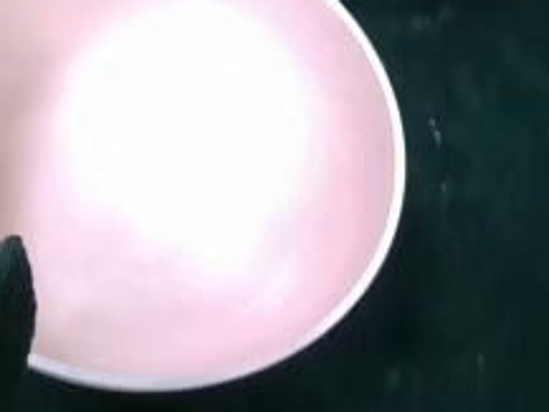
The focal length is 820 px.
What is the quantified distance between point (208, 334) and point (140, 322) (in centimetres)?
2.3

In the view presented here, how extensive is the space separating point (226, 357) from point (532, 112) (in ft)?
0.633

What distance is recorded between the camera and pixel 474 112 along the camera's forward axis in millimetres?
346

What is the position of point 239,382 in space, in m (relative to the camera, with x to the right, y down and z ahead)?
(-0.012, 0.059, 0.269)

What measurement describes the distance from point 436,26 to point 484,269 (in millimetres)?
113

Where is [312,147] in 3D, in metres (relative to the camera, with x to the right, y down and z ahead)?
(0.012, -0.018, 0.271)

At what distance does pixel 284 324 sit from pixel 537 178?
0.156 meters

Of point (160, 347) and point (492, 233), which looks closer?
point (160, 347)

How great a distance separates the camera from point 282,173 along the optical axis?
0.278m

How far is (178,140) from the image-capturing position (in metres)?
0.289

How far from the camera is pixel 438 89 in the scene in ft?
1.138

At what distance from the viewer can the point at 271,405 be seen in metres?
0.268

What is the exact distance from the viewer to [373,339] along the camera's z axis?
0.944ft

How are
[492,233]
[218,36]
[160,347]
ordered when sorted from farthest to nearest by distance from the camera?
1. [492,233]
2. [218,36]
3. [160,347]

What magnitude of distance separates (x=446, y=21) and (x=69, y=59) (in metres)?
0.171

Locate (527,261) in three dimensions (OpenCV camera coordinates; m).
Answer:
(0.099, 0.022, 0.320)

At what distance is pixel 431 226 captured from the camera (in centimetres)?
31.6

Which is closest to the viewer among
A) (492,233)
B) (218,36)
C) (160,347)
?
(160,347)

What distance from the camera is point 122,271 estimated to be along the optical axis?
269 millimetres

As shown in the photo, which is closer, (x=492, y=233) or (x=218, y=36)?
(x=218, y=36)

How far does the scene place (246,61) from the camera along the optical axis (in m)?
0.281

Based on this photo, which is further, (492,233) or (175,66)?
(492,233)

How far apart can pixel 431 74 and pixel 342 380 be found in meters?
0.142
